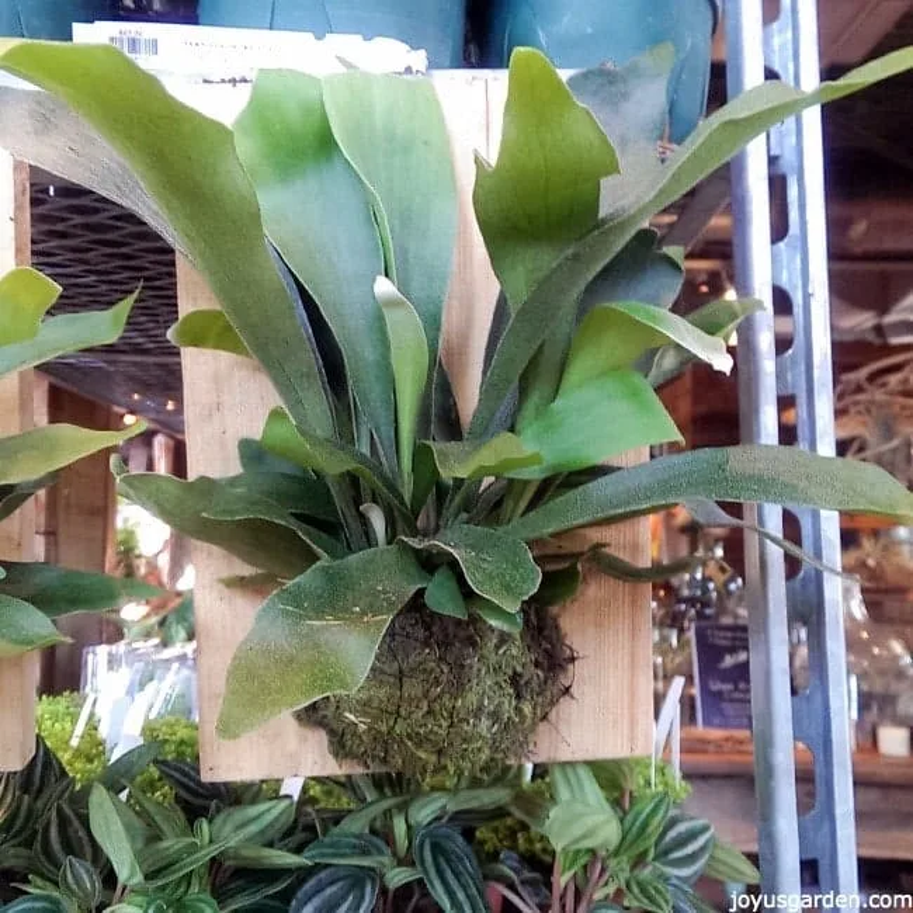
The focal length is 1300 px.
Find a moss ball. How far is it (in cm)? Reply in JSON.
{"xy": [448, 694], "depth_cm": 76.1}
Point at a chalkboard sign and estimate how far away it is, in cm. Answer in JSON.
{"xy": [722, 676], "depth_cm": 184.4}
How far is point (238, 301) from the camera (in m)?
0.720
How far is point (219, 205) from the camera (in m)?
0.688
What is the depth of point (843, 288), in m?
2.493
